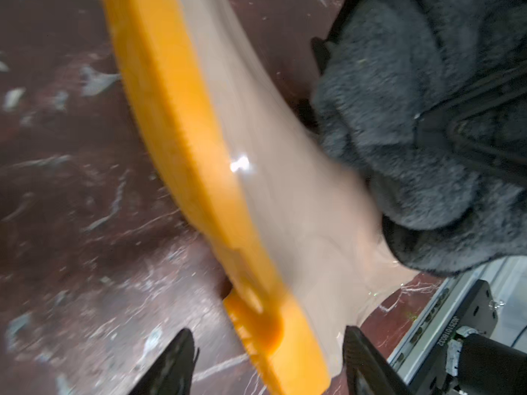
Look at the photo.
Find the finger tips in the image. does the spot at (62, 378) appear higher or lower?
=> Lower
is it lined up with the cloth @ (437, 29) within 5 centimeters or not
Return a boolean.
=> False
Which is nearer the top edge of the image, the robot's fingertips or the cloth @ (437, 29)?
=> The cloth @ (437, 29)
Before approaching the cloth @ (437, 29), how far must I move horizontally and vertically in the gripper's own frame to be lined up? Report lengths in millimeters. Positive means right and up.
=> [63, 98]
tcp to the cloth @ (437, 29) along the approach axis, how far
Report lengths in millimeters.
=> 47
